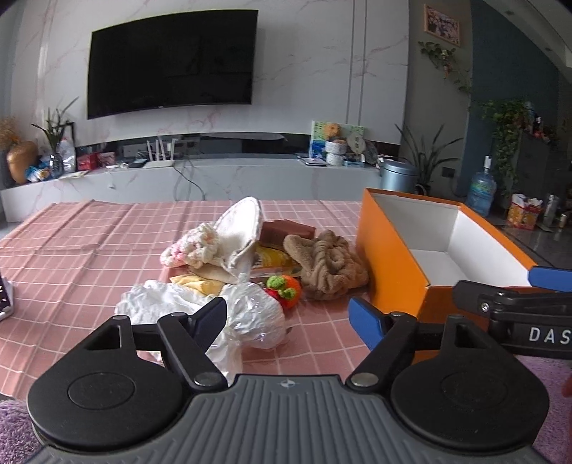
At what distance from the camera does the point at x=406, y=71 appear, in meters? ~1.649 meters.
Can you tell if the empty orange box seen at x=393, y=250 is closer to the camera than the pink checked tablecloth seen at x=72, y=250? Yes.
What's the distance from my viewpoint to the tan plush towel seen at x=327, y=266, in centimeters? ~33.9 centimeters.
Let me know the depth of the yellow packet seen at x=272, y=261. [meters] ~0.369 meters.
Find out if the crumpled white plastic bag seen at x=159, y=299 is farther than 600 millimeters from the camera No.
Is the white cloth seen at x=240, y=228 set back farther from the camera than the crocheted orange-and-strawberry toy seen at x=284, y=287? Yes.
